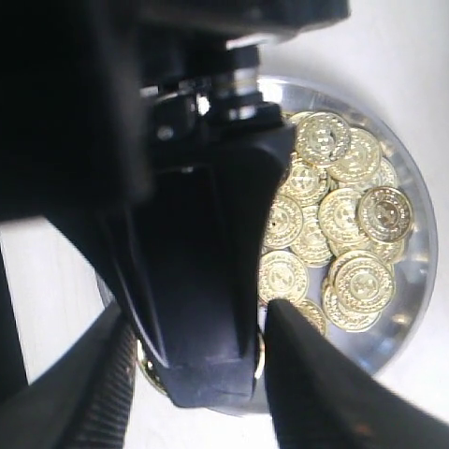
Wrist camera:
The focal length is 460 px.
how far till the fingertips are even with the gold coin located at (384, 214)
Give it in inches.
6.0 inches.

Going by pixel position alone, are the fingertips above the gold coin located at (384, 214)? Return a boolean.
False.

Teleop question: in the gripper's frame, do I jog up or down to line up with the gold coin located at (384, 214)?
Down.

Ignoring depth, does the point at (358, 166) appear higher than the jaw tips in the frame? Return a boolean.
True.

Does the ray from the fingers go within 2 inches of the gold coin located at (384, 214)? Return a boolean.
False

